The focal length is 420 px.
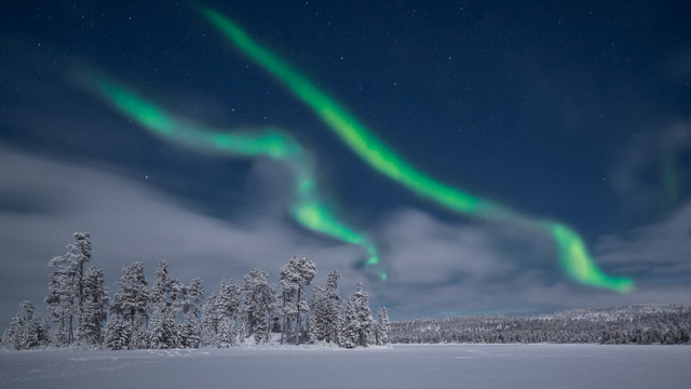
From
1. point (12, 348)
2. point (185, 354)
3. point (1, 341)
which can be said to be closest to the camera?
point (185, 354)

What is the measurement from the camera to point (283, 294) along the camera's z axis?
69562mm

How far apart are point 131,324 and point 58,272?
10807 millimetres

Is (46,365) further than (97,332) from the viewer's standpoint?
No

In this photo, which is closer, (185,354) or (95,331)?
(185,354)

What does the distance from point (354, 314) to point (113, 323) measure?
3873cm

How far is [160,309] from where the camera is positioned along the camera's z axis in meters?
54.8

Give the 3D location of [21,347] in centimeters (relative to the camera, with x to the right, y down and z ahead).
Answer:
(-4347, 2047, 5653)

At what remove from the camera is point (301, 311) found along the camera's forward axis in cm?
6794

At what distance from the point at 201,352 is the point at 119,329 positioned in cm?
1005

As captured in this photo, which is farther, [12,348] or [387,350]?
[387,350]

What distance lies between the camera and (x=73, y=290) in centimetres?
4838

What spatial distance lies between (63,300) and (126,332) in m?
7.79

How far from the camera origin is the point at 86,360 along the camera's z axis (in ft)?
110

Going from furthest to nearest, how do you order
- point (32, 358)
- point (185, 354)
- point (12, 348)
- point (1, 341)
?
point (1, 341) > point (12, 348) > point (185, 354) > point (32, 358)

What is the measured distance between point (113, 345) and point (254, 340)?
2955 cm

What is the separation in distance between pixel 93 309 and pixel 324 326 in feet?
123

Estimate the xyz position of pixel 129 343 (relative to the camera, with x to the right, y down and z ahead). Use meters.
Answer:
(-26.20, 17.97, 51.06)

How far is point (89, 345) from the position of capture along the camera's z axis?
159 feet

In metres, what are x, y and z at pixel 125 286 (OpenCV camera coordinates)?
(-28.57, 12.01, 54.88)

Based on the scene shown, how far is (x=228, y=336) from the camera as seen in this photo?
230 feet

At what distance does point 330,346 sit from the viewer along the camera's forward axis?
74.6m

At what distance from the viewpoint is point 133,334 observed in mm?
52969
